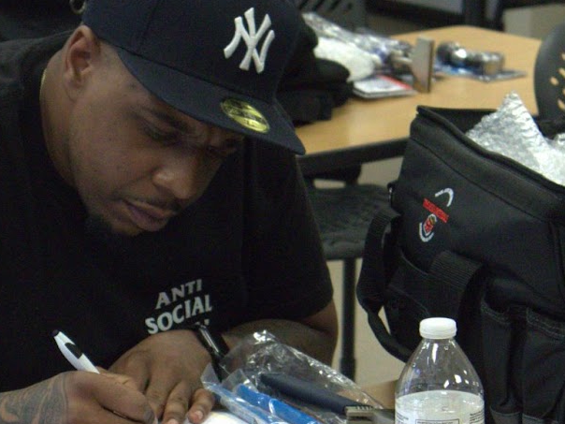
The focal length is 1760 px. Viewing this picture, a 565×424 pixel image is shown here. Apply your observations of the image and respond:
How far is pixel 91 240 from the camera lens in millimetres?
1718

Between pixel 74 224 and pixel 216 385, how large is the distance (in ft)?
0.68

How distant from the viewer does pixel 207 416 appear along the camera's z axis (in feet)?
5.38

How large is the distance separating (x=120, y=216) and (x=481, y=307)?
368 mm

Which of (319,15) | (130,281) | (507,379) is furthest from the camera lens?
(319,15)

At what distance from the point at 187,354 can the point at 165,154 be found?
23cm

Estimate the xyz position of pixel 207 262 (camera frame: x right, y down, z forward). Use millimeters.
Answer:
(-79, 53, 1837)

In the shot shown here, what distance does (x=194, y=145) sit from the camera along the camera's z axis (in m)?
1.61

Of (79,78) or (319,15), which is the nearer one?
(79,78)

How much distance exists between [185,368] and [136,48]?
1.08ft

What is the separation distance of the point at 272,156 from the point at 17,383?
384 millimetres

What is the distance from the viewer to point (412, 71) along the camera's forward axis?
3021 millimetres

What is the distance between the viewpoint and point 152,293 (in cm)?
179

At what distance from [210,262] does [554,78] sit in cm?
91

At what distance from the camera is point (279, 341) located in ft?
6.10

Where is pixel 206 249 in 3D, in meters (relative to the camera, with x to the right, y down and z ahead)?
(-0.08, 0.04, 1.83)

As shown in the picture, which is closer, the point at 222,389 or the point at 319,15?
the point at 222,389

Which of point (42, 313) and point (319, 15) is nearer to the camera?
point (42, 313)

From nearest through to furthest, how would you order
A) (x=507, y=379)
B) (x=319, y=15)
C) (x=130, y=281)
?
(x=507, y=379) → (x=130, y=281) → (x=319, y=15)

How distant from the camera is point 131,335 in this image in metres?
1.77

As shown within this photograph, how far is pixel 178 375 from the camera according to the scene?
1696 millimetres

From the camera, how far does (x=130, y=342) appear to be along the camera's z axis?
1773 mm

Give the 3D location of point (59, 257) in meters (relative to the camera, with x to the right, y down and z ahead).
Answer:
(-0.22, 0.04, 1.70)
